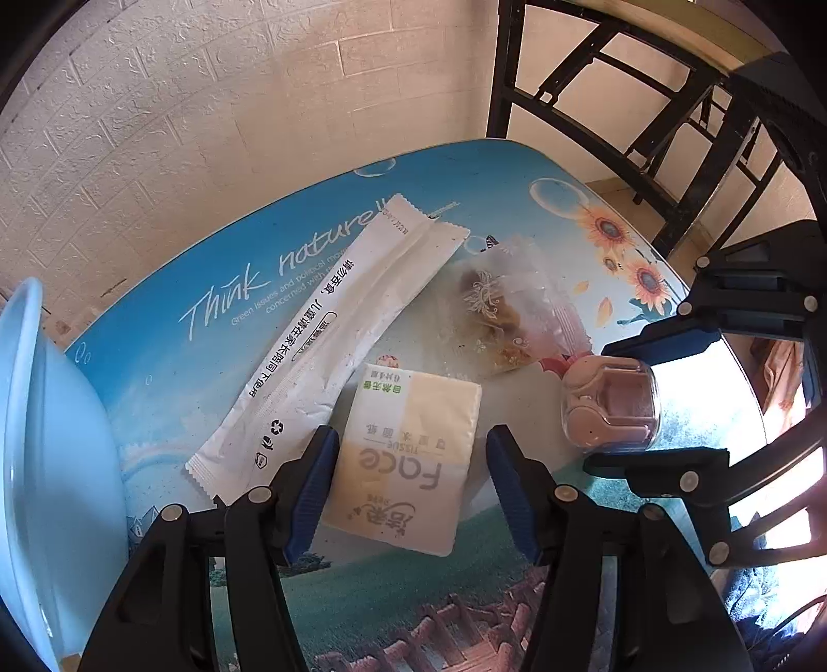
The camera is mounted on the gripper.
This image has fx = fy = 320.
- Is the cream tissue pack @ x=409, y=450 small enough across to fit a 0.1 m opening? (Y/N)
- Y
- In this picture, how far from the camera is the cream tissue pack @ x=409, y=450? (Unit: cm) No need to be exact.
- 10 cm
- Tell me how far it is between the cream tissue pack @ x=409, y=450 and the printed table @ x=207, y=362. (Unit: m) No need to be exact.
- 0.12 m
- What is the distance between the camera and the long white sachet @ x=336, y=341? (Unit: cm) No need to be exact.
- 13 cm
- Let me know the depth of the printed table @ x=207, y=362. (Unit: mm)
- 147 mm
